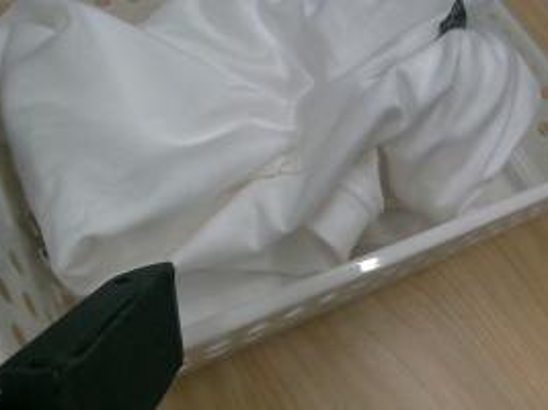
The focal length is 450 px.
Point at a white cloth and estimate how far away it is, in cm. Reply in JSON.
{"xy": [218, 128], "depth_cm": 17.4}
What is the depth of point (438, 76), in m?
0.142
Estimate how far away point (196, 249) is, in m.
0.154
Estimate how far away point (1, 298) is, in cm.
11.4
